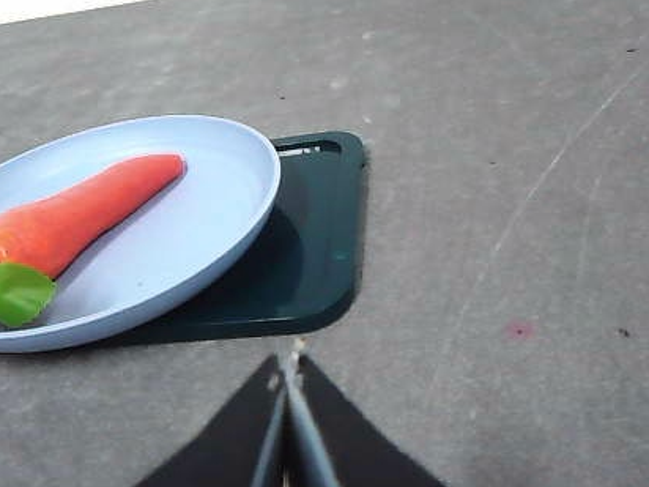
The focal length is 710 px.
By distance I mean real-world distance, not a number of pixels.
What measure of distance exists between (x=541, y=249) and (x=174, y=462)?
260 millimetres

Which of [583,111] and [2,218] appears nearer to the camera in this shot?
[2,218]

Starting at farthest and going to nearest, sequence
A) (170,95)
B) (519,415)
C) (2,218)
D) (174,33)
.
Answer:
(174,33) → (170,95) → (2,218) → (519,415)

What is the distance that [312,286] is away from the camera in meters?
0.318

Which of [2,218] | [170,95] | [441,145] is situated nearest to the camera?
[2,218]

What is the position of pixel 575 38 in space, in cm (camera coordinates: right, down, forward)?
(16.8, -13.8, 48.7)

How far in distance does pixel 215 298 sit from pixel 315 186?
98mm

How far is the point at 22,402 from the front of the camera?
0.298m

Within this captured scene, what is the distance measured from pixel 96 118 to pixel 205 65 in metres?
0.103

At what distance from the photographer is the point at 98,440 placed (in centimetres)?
27.4

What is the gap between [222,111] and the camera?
501 mm

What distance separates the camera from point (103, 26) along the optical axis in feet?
2.337

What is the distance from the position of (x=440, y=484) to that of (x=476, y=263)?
241 mm

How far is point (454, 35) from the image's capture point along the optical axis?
0.530 meters

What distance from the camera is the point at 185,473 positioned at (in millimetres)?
86

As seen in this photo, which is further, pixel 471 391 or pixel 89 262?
pixel 89 262

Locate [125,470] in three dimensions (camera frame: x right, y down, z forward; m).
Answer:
(-0.074, 0.084, 0.261)

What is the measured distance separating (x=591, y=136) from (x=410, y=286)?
14.6cm

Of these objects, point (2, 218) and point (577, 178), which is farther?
point (577, 178)

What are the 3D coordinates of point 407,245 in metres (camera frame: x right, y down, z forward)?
(0.039, 0.001, 0.340)

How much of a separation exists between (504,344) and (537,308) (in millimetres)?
24

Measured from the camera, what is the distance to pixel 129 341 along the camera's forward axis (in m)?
0.315

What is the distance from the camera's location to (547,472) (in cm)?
23.3
